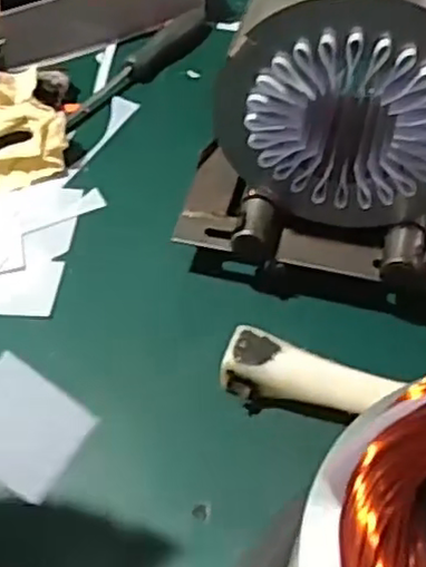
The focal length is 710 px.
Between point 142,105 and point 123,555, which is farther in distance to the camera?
point 142,105

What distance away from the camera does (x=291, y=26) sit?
0.369 meters

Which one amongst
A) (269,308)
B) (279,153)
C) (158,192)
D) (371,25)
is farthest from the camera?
(158,192)

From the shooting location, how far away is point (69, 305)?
0.472 m

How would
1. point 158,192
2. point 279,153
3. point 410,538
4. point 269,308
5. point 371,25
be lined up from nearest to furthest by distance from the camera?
point 410,538 < point 371,25 < point 279,153 < point 269,308 < point 158,192

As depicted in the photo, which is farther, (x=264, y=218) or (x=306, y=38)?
(x=264, y=218)

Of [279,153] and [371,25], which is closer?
[371,25]

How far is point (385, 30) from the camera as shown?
0.360 meters

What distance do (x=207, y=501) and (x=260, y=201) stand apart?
18.9cm

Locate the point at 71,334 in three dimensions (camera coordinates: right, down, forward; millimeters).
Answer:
(-92, 33, 459)

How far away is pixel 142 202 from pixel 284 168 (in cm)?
13.6

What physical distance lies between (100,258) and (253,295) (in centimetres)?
11.1

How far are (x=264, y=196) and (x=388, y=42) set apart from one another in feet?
0.433

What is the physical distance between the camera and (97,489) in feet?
1.279

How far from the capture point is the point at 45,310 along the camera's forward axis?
46.8 cm

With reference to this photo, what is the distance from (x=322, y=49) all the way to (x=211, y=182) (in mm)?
154

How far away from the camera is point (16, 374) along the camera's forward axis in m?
0.300

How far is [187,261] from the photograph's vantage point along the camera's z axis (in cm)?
49.5

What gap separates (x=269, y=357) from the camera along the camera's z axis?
0.409 m

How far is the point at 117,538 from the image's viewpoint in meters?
0.372

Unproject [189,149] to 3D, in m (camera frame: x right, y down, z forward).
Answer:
(-0.019, -0.106, 0.563)

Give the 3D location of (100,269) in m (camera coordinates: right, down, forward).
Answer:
(-0.078, -0.010, 0.492)

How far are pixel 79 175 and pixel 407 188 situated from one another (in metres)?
0.253
